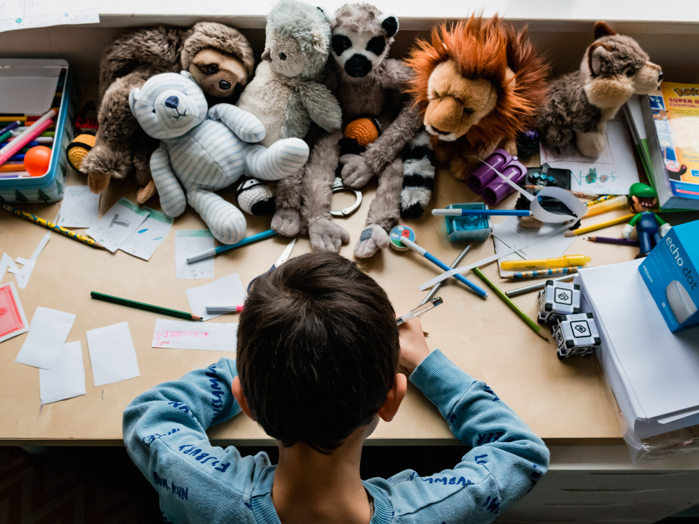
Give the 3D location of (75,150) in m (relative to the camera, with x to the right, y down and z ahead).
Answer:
(-0.55, -0.22, 0.94)

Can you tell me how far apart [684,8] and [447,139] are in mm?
548

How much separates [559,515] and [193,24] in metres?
1.26

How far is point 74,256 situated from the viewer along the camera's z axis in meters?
0.90

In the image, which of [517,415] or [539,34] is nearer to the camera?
[517,415]

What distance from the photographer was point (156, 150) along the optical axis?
0.92 meters

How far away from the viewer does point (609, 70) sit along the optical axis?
3.05 feet

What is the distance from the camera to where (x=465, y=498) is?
0.66 metres

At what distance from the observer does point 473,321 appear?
0.87m

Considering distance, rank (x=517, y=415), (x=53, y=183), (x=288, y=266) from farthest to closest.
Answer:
(x=53, y=183), (x=517, y=415), (x=288, y=266)

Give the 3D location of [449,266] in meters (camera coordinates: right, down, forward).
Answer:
(0.19, 0.01, 0.91)

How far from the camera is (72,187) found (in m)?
0.97

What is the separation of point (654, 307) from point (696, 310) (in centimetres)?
9

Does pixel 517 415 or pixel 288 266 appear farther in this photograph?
pixel 517 415

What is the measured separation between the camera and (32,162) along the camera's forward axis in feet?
3.02

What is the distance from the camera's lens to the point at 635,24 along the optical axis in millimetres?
969

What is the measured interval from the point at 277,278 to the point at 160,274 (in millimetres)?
406

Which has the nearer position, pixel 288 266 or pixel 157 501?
pixel 288 266

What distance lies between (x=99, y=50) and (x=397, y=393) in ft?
3.10

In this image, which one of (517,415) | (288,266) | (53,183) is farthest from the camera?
(53,183)

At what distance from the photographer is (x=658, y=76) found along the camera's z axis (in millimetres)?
939

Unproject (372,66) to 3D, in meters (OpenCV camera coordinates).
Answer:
(0.04, -0.37, 0.91)

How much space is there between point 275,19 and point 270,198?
0.32 metres
